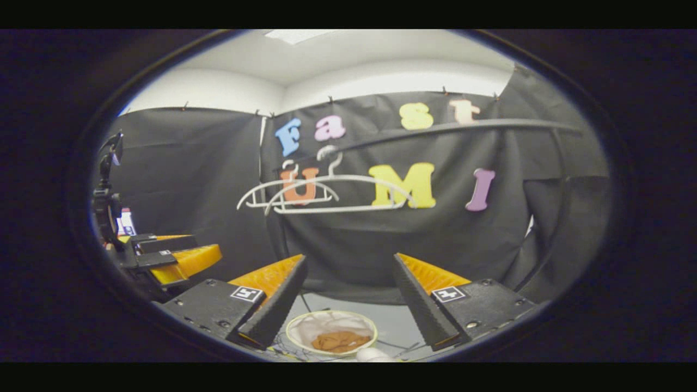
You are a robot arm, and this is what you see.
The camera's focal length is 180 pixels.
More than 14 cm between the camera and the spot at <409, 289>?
no
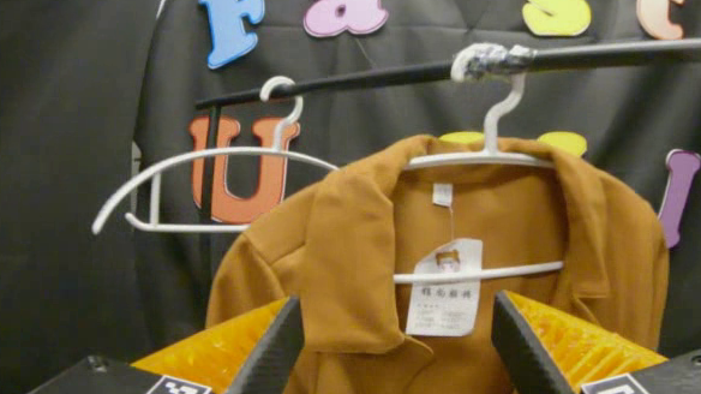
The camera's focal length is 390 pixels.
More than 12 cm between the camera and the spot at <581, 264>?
yes
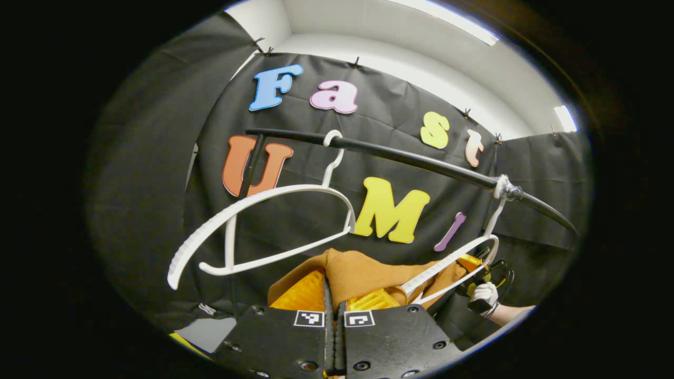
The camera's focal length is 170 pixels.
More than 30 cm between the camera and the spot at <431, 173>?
yes
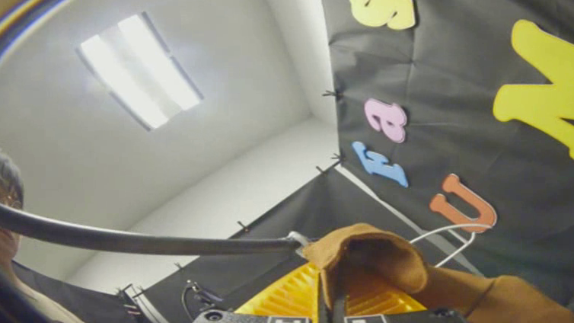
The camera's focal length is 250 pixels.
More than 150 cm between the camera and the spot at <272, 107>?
yes
